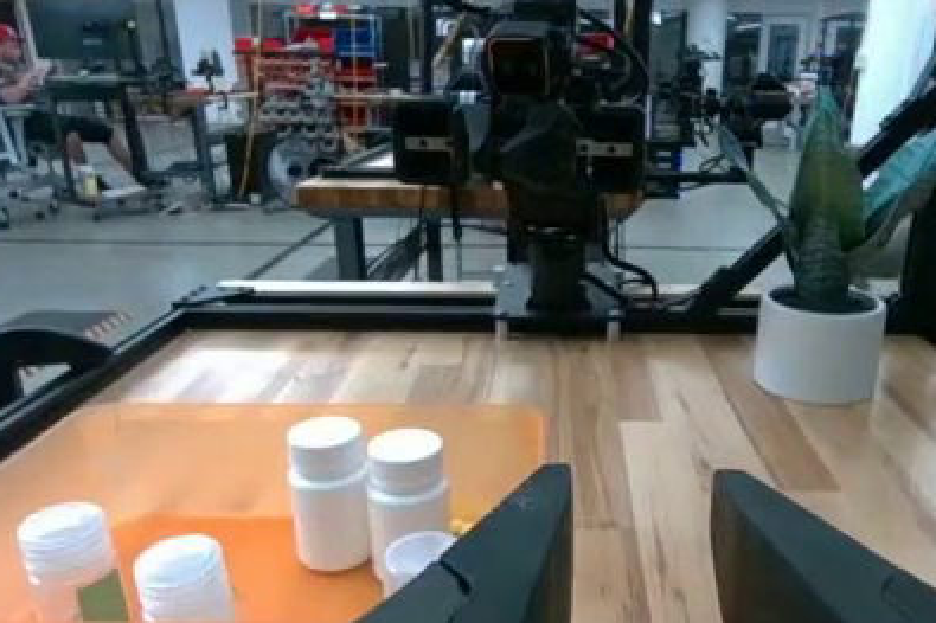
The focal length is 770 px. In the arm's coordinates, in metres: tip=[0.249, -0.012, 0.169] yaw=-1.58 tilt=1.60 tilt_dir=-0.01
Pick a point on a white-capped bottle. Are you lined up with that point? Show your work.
White-capped bottle: pixel (411, 486)
Spot straight below the gripper: below the image
Gap right in the image ≈ -0.090 m
Gap up in the image ≈ 0.230 m
Image right, in the arm's axes = (cos(yaw), sin(yaw)) = (cos(-1.58), sin(-1.58)) = (-0.009, -1.000)
Image up, in the arm's axes = (-sin(yaw), cos(yaw)) = (1.000, -0.009)
Move = gap right × image right + gap up × image up = -0.090 × (-0.009, -1.000) + 0.230 × (1.000, -0.009) = (0.231, 0.088) m
Goal = tip + move = (0.249, -0.012) + (0.231, 0.088) = (0.480, 0.076) m
Length of the move = √(0.231² + 0.088²) = 0.247 m
Lined up (within 0.02 m)? 0.247 ≥ 0.02, so no
